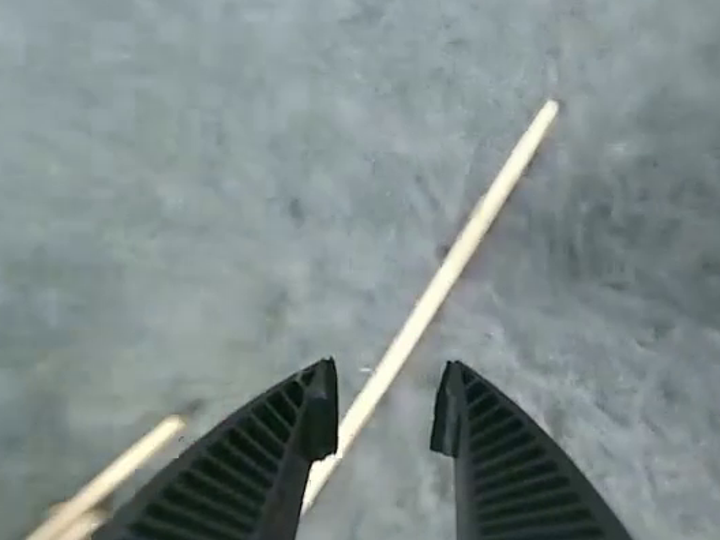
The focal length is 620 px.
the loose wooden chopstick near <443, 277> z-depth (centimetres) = 19.4
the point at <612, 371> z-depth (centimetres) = 18.3
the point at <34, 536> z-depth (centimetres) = 23.0
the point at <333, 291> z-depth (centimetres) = 20.2
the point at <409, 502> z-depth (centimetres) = 19.6
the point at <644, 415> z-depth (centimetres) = 18.1
